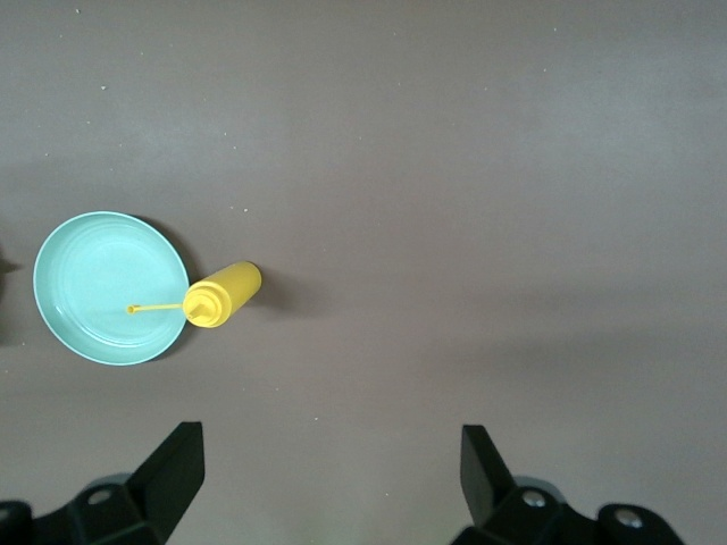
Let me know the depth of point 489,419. Roughly 23.6in from the viewpoint.
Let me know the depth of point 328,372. Roughly 23.2in from the viewpoint.
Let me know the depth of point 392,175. Roughly 21.4in from the viewpoint.
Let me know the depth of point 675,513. Roughly 24.3in from the viewpoint.
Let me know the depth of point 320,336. Roughly 22.9in from the viewpoint.
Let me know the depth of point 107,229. Roughly 21.7in from the viewpoint.
